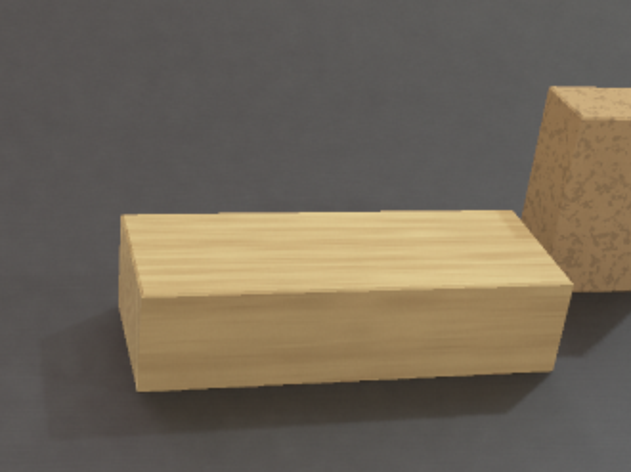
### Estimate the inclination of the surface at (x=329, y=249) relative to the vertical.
90°

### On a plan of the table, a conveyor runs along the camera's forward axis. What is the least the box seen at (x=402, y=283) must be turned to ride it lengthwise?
73°

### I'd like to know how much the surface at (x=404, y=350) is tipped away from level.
90°

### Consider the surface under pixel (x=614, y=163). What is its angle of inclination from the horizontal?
90°

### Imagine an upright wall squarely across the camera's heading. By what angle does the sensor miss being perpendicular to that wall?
63°

